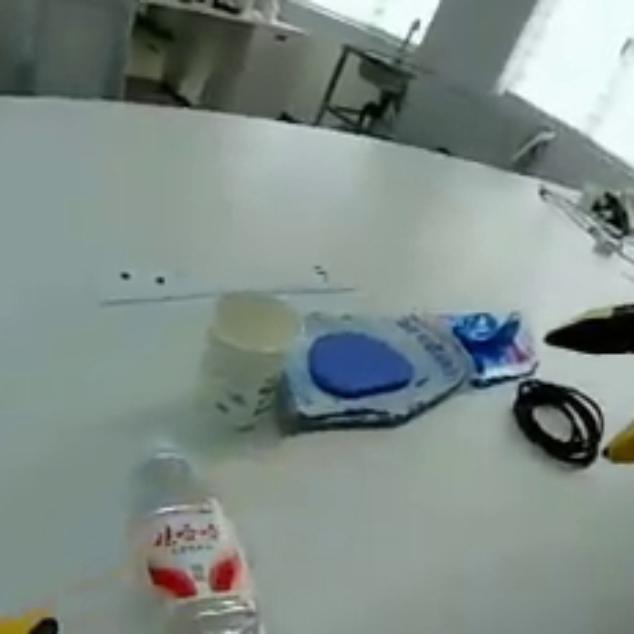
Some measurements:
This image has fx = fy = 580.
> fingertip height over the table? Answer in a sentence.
The fingertips are 0.187 meters off the table.
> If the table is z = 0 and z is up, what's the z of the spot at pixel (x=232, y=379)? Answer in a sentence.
Relative to the table, the height of the spot at pixel (x=232, y=379) is 0.048 meters.
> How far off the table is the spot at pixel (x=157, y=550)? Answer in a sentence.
Measured up from the table, the spot at pixel (x=157, y=550) is at 0.050 meters.
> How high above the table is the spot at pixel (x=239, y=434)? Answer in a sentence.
Relative to the table, the height of the spot at pixel (x=239, y=434) is 0.000 meters.
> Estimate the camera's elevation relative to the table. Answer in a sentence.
The lens's height over the table is 0.292 meters.
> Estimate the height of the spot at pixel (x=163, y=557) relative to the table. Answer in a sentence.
Measured up from the table, the spot at pixel (x=163, y=557) is at 0.052 meters.
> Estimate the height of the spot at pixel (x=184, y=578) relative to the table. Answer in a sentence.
The spot at pixel (x=184, y=578) is 0.054 meters above the table.
